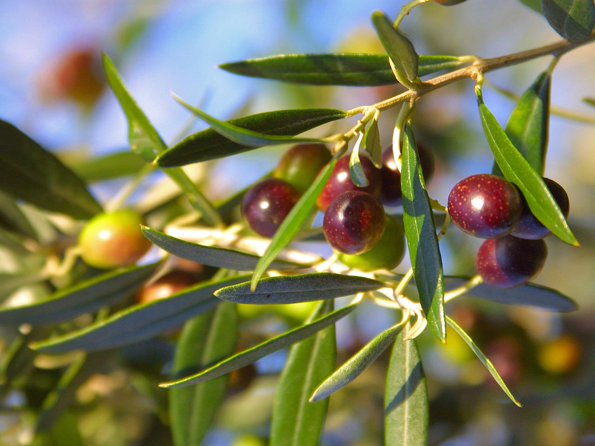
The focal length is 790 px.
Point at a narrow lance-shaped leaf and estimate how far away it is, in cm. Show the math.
Position in the image: (335, 69)
Edge pixels: (221, 67), (463, 63)
Apparent span = √((463 − 221)² + (67 − 63)²) = 242 px
Physical span ≈ 5.8 cm
Distance from the camera = focal length × physical span ÷ apparent span = 790 × 5.8 ÷ 242 = 18.9 cm
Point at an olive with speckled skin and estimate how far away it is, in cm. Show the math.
Position in the image: (484, 206)
Edge pixels: (448, 200), (520, 212)
Apparent span = √((520 − 448)² + (212 − 200)²) = 73 px
Physical span ≈ 1.5 cm
Distance from the camera = focal length × physical span ÷ apparent span = 790 × 1.5 ÷ 73 = 16.2 cm
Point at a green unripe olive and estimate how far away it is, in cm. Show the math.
Position in the image: (113, 239)
Edge pixels: (80, 248), (142, 232)
Apparent span = √((142 − 80)² + (248 − 232)²) = 64 px
Physical span ≈ 1.8 cm
Distance from the camera = focal length × physical span ÷ apparent span = 790 × 1.8 ÷ 64 = 22.2 cm
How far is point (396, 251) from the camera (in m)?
0.202
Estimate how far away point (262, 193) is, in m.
0.203
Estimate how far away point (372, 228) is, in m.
0.176
